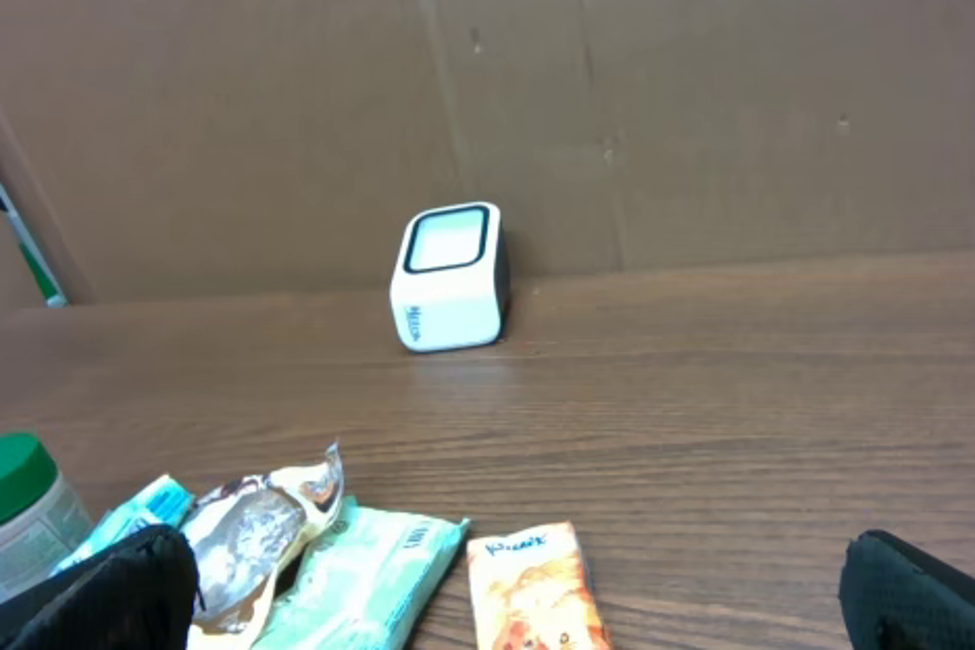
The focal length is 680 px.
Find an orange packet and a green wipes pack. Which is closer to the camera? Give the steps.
Orange packet: pixel (544, 642), depth ≈ 26.3 cm
Green wipes pack: pixel (346, 611), depth ≈ 30.3 cm
Comparison: 26.3 < 30.3
Closer: orange packet
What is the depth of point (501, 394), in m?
0.486
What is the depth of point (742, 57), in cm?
52.7
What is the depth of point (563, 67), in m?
0.576
